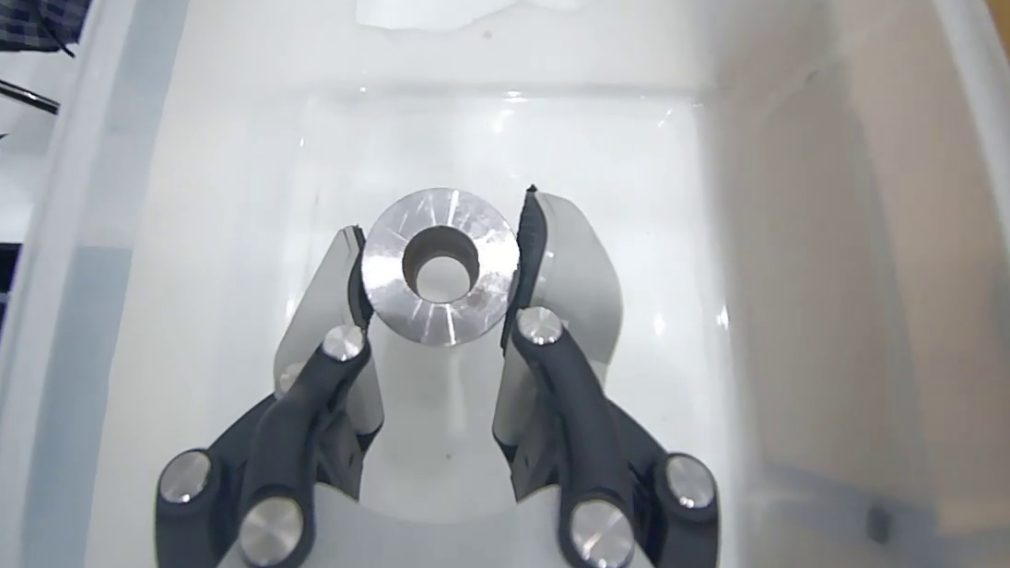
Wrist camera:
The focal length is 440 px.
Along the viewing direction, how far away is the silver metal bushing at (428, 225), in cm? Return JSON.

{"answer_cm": 10.9}

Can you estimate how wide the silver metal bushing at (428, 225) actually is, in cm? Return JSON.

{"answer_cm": 3.7}

